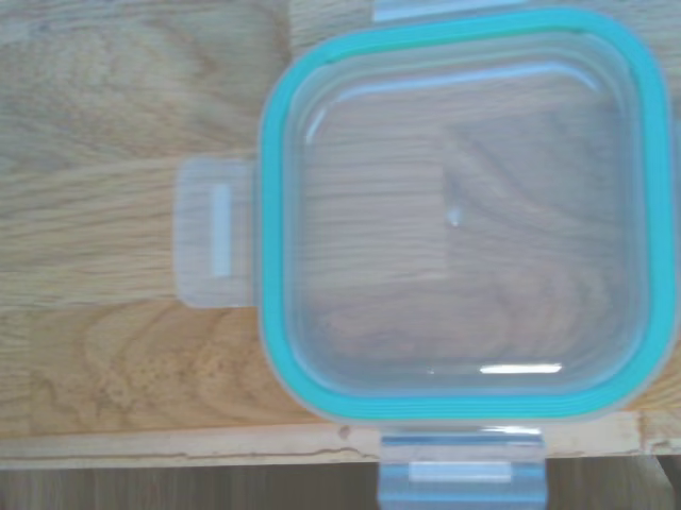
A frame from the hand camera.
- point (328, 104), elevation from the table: 0.0 centimetres.
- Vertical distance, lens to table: 20.8 centimetres.
